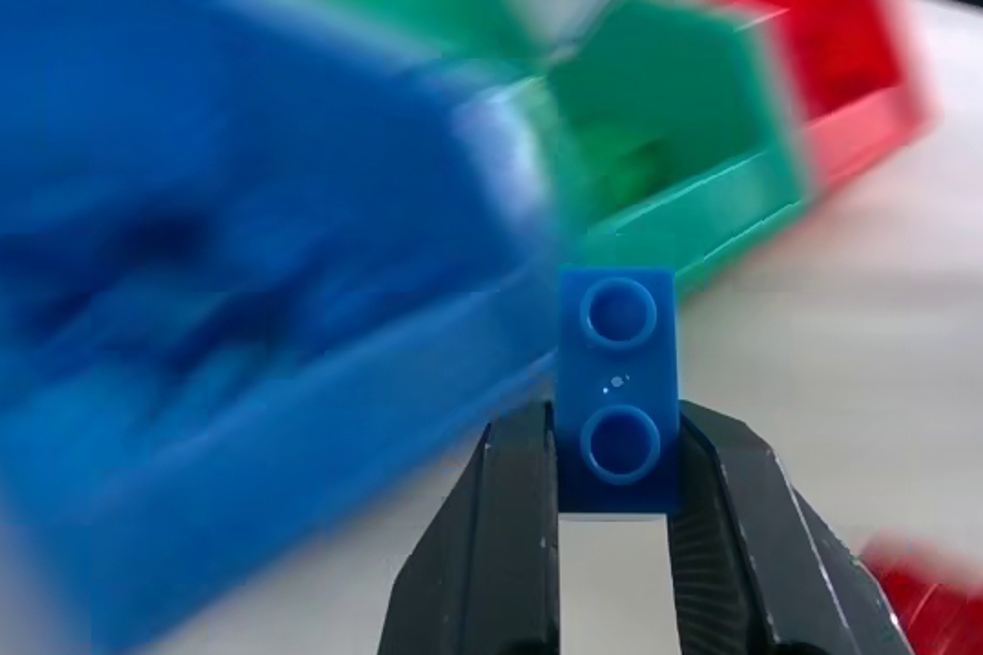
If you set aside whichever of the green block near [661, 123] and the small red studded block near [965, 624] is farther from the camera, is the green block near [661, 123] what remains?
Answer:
no
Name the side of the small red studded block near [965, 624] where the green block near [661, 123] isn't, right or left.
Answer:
right
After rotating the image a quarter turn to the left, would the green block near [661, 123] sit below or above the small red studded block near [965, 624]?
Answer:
below
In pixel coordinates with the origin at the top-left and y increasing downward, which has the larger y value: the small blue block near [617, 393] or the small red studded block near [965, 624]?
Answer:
the small red studded block
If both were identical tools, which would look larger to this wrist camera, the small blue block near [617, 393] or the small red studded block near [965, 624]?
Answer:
the small blue block
